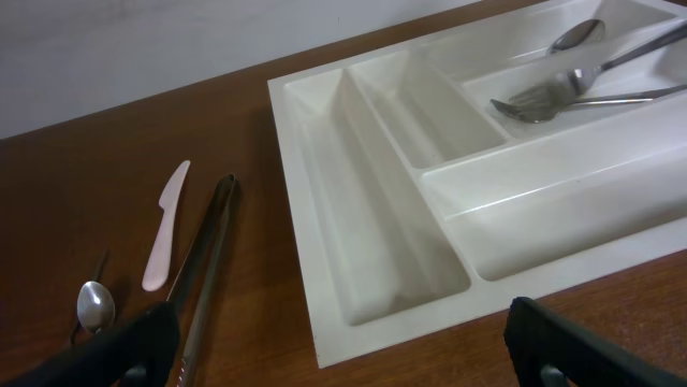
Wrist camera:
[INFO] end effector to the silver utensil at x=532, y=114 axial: 275 mm.
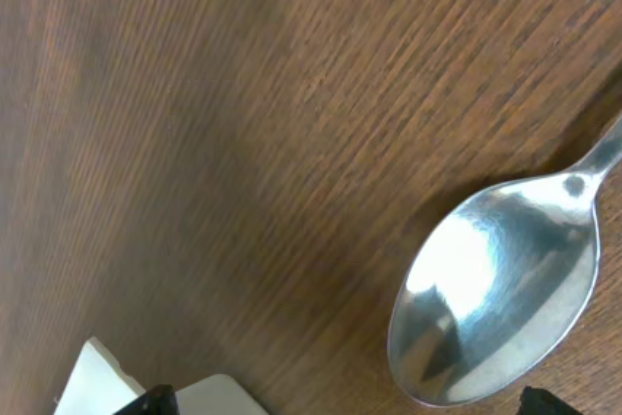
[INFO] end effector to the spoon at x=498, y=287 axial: 29 mm.
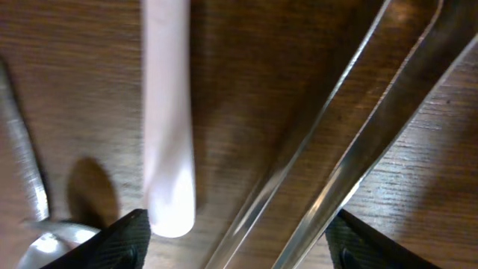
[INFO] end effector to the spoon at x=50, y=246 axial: 15 mm.
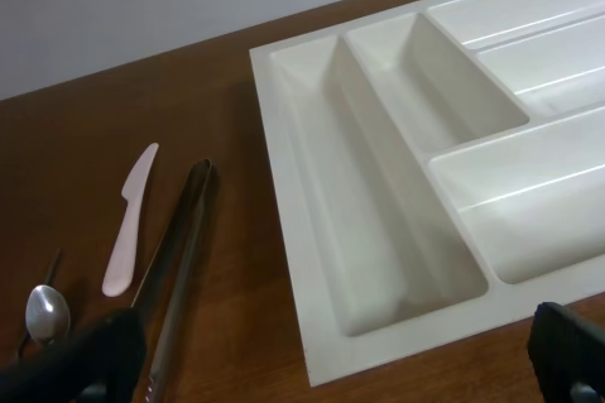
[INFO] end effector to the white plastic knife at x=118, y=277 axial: 161 mm.
